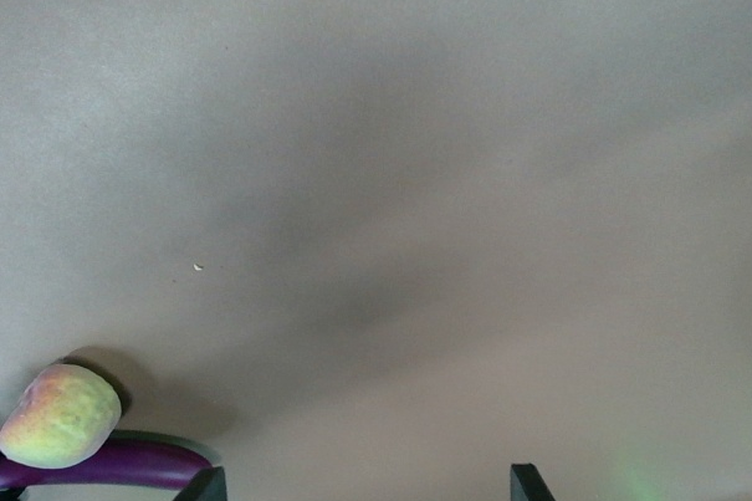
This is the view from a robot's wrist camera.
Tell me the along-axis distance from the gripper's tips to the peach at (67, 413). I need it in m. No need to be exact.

0.18 metres

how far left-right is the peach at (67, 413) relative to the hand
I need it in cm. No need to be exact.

left 23 centimetres

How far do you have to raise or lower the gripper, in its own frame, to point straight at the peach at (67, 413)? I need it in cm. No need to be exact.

down 4 centimetres

